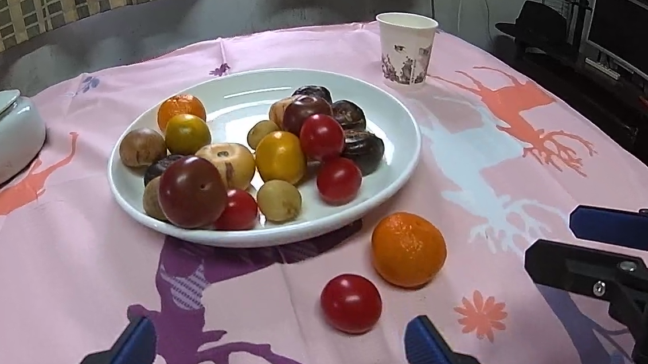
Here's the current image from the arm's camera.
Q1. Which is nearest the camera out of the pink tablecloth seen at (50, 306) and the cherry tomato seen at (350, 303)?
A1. cherry tomato

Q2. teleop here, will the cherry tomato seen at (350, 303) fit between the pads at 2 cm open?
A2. no

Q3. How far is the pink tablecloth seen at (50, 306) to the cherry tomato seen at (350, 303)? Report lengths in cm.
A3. 19

